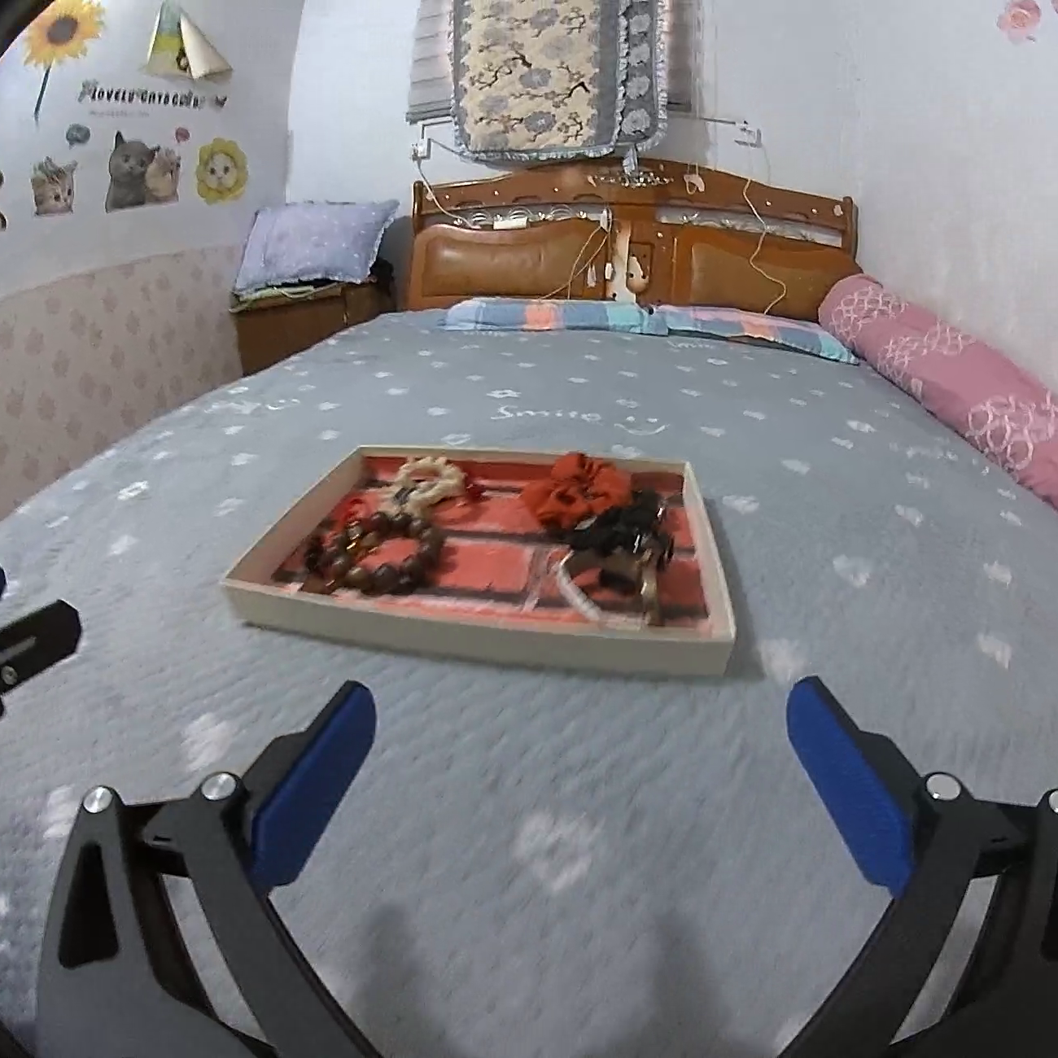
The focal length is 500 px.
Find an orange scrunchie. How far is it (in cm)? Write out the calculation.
Position in the image: (583, 487)
Endpoints: (529, 509), (618, 469)
Apparent size = √((618 - 529)² + (509 - 469)²) = 98 px
Real size ≈ 8.1 cm
Depth = focal length · real size / apparent size = 500 · 8.1 / 98 = 41.3 cm
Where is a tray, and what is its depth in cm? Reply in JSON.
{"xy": [461, 618], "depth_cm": 26.7}
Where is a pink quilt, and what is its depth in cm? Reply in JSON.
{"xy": [918, 343], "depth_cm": 103.9}
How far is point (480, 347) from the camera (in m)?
1.156
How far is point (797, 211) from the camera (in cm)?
154.6
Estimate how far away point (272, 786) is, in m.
0.066
